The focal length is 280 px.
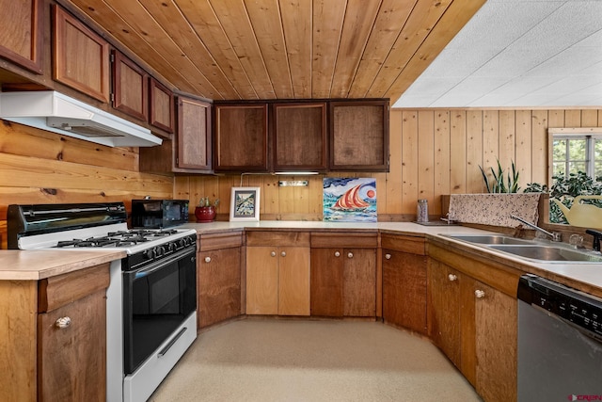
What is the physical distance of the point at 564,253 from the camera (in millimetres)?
1569

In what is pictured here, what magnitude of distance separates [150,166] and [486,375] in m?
2.85

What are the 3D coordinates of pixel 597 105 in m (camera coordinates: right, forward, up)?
(3.32, 3.17, 1.06)

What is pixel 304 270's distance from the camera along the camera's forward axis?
2607 millimetres

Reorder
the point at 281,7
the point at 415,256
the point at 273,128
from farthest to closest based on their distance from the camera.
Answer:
the point at 273,128, the point at 415,256, the point at 281,7

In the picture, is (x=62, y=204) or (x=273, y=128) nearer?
(x=62, y=204)

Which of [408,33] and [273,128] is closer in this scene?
[408,33]

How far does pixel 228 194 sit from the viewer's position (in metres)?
3.21

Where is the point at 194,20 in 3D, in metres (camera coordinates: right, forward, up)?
(-0.60, 1.58, 1.01)

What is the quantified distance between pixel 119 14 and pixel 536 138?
400 cm

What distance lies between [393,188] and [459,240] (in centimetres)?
139

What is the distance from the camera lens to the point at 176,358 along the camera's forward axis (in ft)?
6.22

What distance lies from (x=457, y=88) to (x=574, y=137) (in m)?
1.80

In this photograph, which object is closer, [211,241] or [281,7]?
[281,7]

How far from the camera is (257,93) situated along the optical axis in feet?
8.81

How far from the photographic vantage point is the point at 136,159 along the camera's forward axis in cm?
254

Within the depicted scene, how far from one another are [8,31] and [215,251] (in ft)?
5.86

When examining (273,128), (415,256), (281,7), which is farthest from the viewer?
(273,128)

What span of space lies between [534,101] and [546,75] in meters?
0.65

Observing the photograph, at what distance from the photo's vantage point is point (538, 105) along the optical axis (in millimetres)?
3123

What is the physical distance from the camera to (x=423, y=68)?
215 centimetres

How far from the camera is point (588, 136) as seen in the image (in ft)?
10.8

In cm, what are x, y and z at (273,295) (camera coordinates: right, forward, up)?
(-26, 263, -87)
